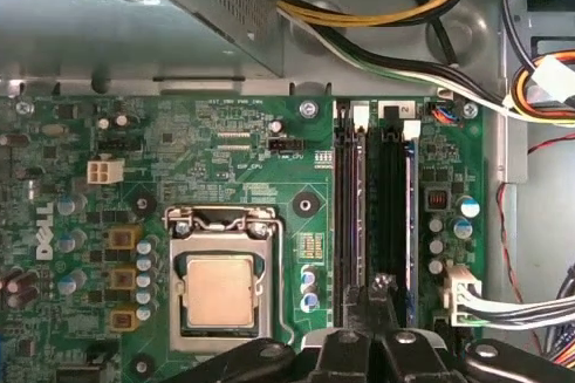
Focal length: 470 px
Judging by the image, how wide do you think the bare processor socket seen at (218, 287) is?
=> 3.1 centimetres.
